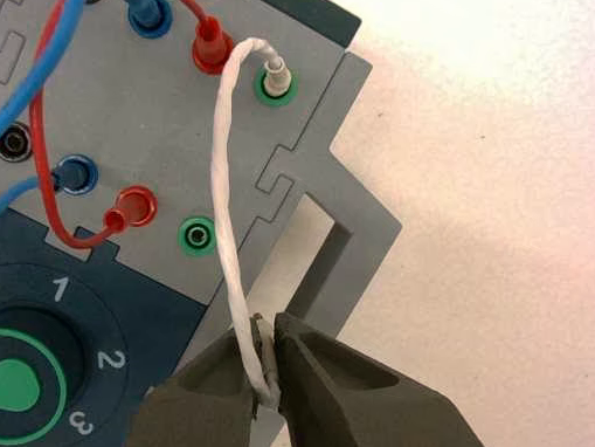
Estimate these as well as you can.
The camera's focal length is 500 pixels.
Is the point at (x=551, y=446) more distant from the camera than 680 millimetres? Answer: Nope
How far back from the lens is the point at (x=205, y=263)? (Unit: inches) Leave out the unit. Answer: 7
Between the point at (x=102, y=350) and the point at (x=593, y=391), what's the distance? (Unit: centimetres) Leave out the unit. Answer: 28
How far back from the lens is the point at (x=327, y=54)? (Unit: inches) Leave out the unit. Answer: 7
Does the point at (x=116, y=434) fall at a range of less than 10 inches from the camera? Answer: Yep
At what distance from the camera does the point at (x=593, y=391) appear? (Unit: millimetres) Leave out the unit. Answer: 302
